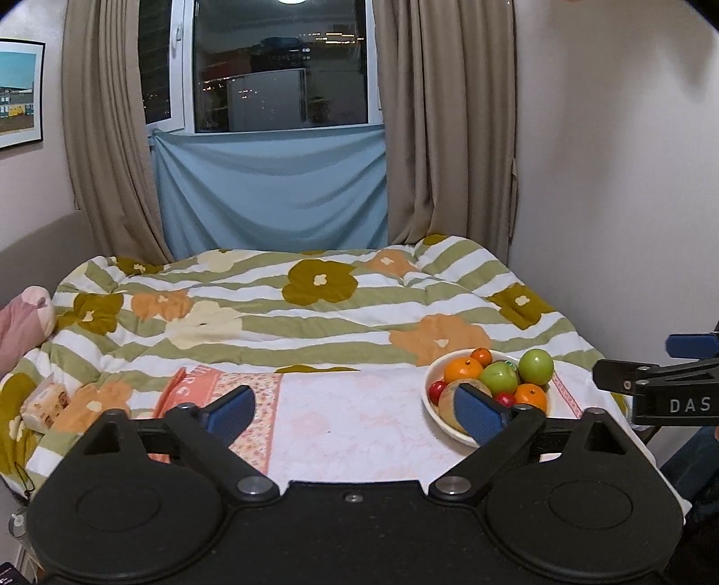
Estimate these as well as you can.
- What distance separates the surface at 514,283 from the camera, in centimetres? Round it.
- roughly 114 cm
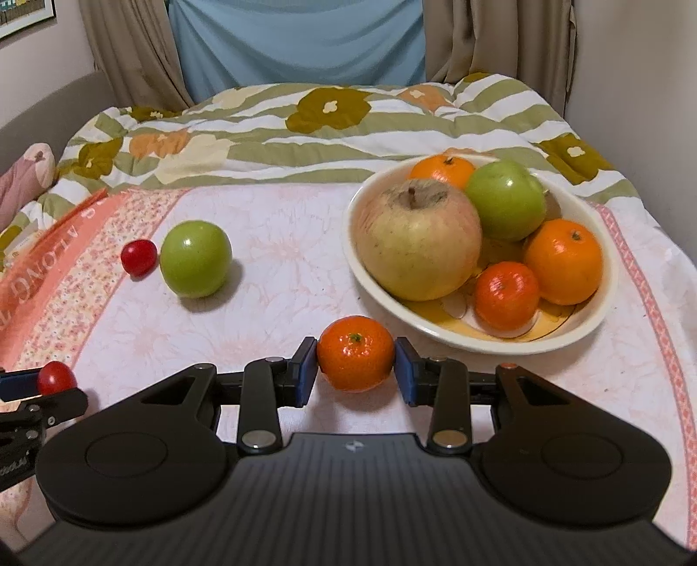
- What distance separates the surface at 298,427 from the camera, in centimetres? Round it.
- roughly 16 cm
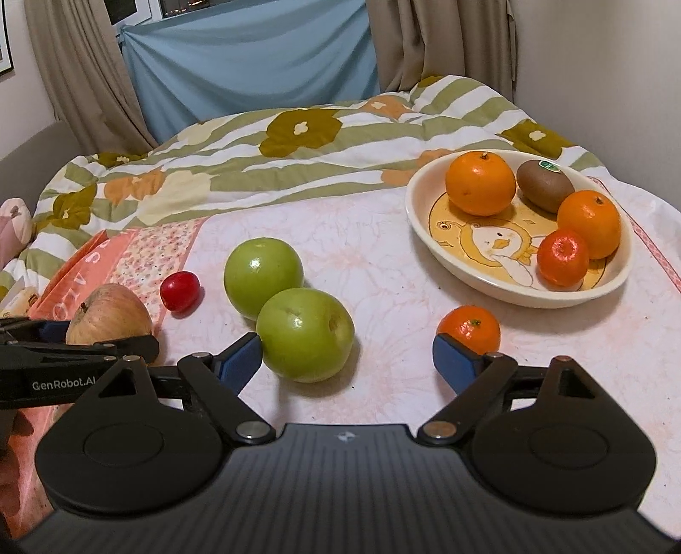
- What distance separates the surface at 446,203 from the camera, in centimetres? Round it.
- roughly 28 cm
